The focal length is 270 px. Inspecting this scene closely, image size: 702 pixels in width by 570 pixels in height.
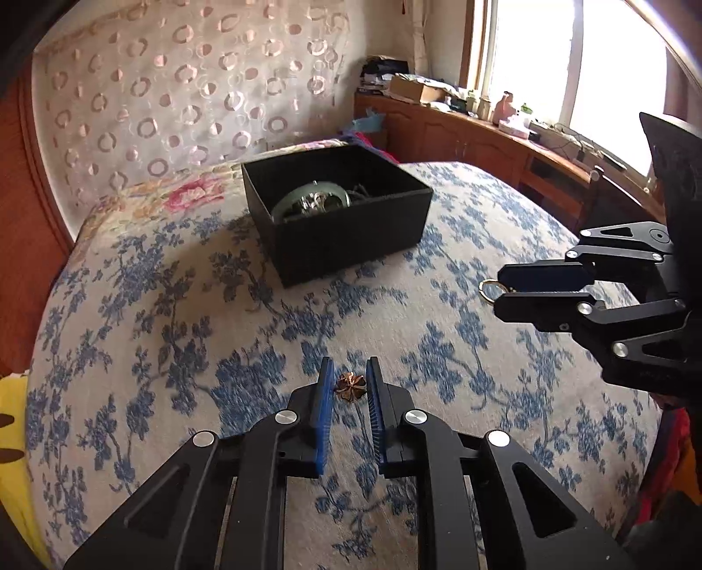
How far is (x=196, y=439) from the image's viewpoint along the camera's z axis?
0.204 feet

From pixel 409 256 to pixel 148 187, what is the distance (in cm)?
134.1

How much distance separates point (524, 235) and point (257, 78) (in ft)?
6.565

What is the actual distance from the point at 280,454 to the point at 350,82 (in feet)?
7.823

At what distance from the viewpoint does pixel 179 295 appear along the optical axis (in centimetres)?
18.5

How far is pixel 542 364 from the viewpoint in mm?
157

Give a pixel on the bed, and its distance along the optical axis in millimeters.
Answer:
(439,308), 189 millimeters

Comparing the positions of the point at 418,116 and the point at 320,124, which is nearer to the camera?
the point at 418,116

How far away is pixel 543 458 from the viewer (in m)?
0.112

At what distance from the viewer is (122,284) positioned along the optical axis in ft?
0.619

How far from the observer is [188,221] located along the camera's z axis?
0.254m

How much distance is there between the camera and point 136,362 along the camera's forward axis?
0.465 feet

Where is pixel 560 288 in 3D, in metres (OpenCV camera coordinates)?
(0.122, -0.006, 0.123)

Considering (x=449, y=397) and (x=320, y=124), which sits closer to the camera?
(x=449, y=397)

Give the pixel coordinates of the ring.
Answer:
[490,289]

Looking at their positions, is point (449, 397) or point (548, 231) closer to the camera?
point (449, 397)

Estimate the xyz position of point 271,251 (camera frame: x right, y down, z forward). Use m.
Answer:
(-0.059, -0.035, 0.193)

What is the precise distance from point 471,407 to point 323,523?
0.343 ft

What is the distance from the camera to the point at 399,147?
1.655m
